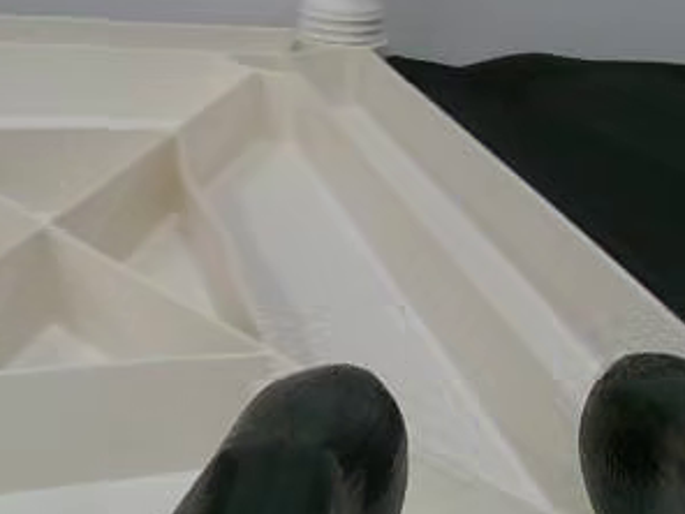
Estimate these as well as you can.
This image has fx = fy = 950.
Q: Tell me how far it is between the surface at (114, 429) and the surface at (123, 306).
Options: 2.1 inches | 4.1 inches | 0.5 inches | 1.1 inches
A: 2.1 inches
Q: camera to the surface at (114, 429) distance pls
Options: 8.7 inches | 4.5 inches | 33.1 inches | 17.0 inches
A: 8.7 inches
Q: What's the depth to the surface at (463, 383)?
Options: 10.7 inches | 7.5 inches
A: 10.7 inches
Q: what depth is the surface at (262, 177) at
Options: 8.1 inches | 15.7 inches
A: 15.7 inches
